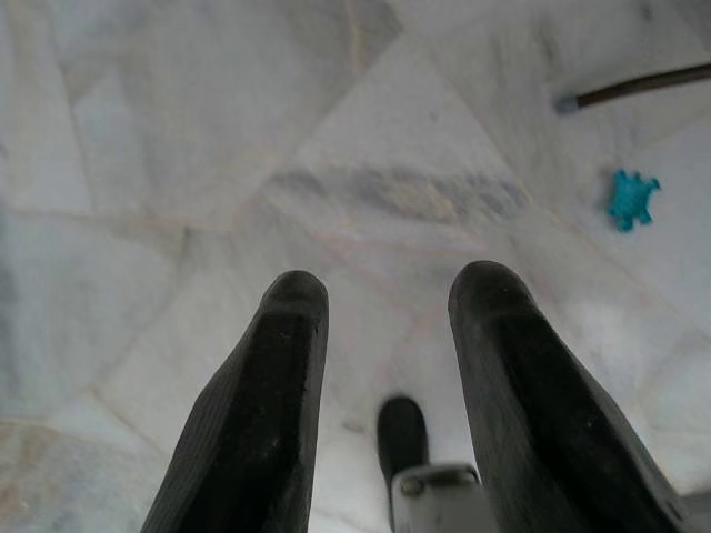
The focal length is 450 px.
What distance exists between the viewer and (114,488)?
2.125 ft

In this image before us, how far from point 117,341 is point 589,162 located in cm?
76.4

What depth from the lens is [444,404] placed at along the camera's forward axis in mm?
653

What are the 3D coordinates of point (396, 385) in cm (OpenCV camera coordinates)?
(5.1, 16.9, 65.6)

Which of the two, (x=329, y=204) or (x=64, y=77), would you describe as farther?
(x=64, y=77)

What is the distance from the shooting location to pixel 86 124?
0.726 meters

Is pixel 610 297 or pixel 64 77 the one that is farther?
pixel 64 77

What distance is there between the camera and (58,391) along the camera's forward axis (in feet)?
2.177

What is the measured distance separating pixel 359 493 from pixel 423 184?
461 millimetres

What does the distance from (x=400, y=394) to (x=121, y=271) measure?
1.505 feet

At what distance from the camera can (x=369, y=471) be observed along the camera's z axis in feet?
2.114

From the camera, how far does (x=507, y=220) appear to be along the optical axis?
679 millimetres

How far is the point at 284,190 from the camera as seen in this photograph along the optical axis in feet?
2.270

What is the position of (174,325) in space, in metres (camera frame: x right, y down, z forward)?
(-0.278, 0.084, 0.672)

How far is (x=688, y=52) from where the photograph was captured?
743 mm

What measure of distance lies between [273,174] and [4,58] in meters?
0.538

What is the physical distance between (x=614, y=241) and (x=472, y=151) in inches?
9.90

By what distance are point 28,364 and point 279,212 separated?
1.435 feet

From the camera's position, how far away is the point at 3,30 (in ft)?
2.609

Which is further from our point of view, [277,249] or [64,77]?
[64,77]

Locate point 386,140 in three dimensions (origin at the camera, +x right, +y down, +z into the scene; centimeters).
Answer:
(3.9, -20.0, 69.7)
